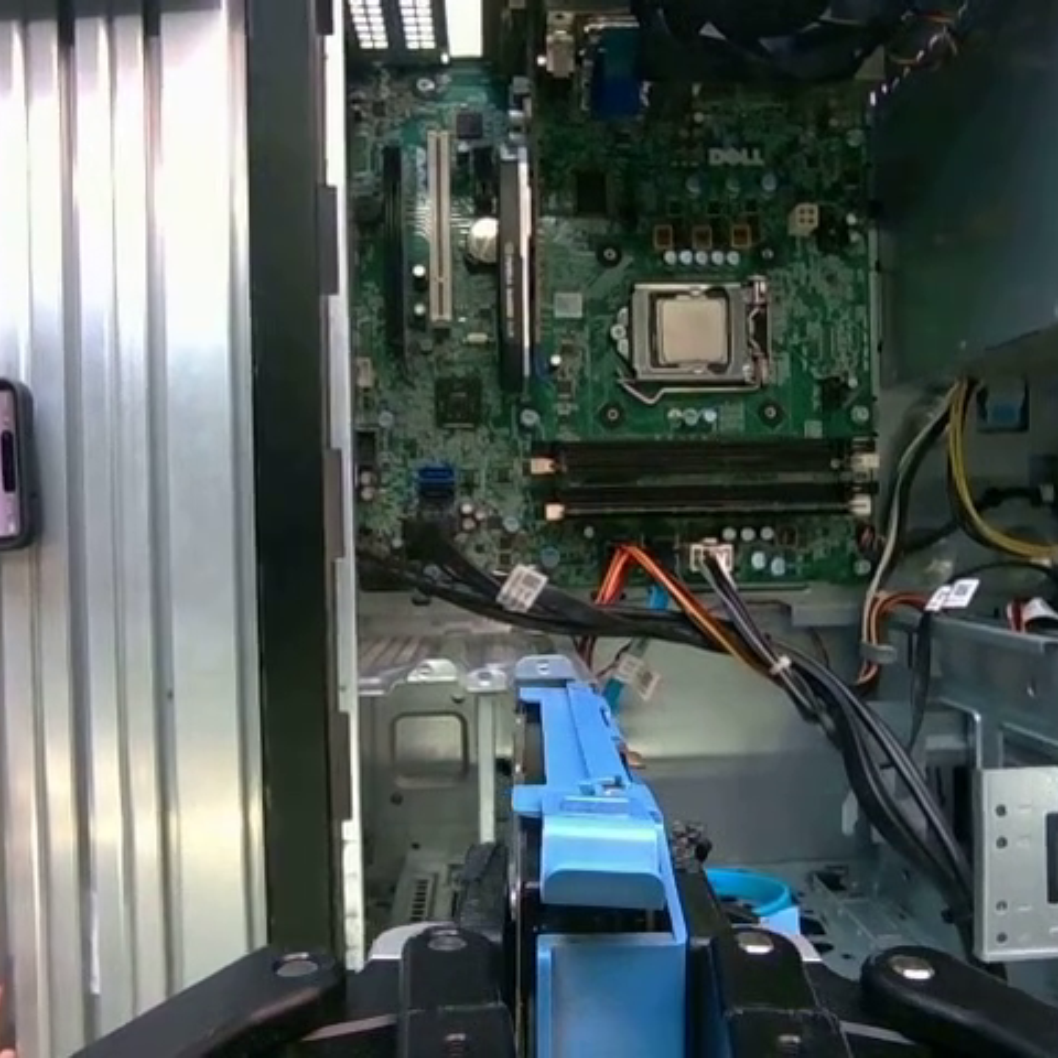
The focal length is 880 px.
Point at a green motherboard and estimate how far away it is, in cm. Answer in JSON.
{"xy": [695, 373], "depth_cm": 40.4}
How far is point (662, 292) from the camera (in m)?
0.405
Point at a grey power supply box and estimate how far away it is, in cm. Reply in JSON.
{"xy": [1056, 166], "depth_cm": 28.8}
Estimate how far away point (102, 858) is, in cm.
41.6
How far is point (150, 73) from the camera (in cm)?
41.2
